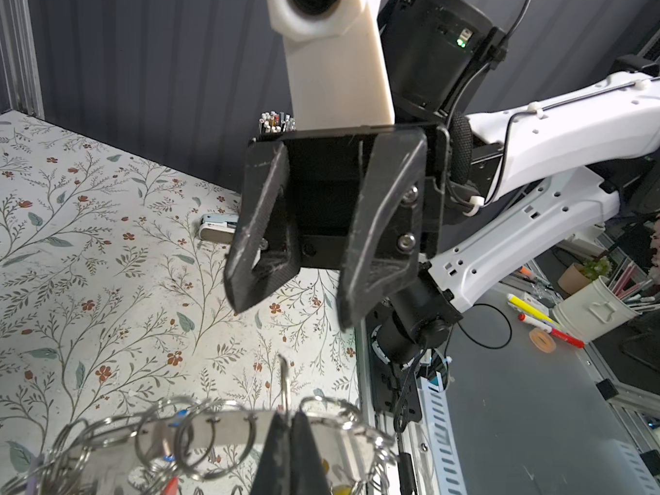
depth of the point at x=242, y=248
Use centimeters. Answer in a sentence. In camera coordinates, the point at x=242, y=248 has a depth of 11.9 centimeters.
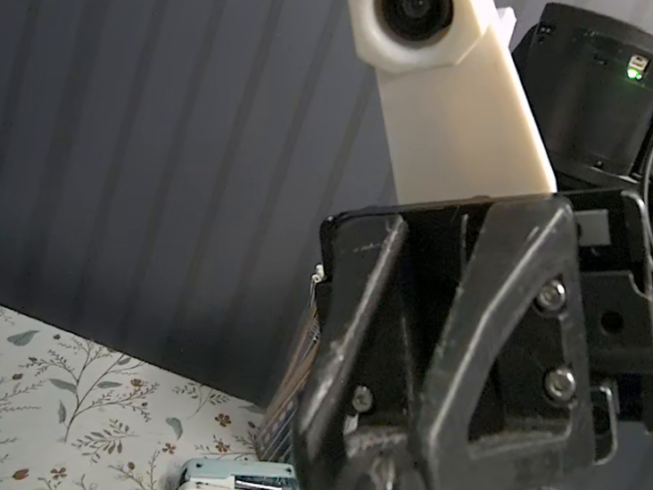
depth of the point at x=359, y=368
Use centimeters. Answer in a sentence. In camera coordinates, the point at x=359, y=368 has a depth of 13.7 centimeters.
